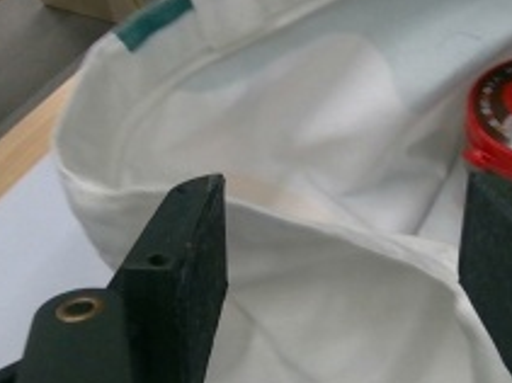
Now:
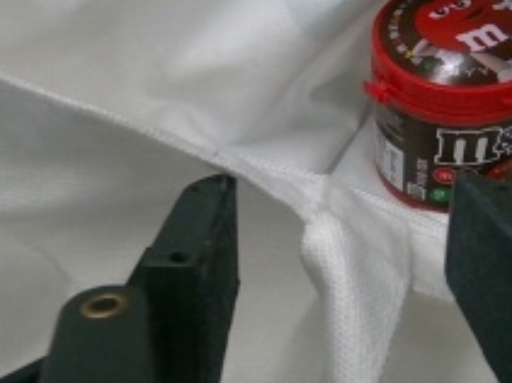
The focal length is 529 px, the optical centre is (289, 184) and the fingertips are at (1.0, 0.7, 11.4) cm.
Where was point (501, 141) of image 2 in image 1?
out of view
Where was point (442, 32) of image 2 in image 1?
out of view
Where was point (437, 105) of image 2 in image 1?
out of view
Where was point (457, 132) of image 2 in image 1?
out of view
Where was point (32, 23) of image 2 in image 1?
[201, 119]
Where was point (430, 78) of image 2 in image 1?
out of view
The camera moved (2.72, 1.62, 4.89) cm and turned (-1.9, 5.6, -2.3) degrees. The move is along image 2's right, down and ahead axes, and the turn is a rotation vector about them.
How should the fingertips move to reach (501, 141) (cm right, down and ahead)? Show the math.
In image 1: out of view, so can't triangulate
Depth by eye ≈ 18.6 cm
Right of the camera = (x - centre x) · depth / focal length = (501 - 289) · 18.6 / 529 = 7.5 cm
Down from the camera = (y - centre y) · depth / focal length = (141 - 184) · 18.6 / 529 = -1.5 cm
From the fingertips = (right, down, depth) - fingertips = (7.5, -1.5, 18.6) - (1.0, 0.7, 11.4) = (6.5, -2.2, 7.2) cm
Would the fingertips close on that exact spot? no
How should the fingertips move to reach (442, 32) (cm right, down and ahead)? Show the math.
In image 1: out of view, so can't triangulate
Depth by eye ≈ 18.0 cm
Right of the camera = (x - centre x) · depth / focal length = (442 - 289) · 18.0 / 529 = 5.2 cm
Down from the camera = (y - centre y) · depth / focal length = (32 - 184) · 18.0 / 529 = -5.2 cm
From the fingertips = (right, down, depth) - fingertips = (5.2, -5.2, 18.0) - (1.0, 0.7, 11.4) = (4.2, -5.9, 6.6) cm
Would the fingertips close on that exact spot? no
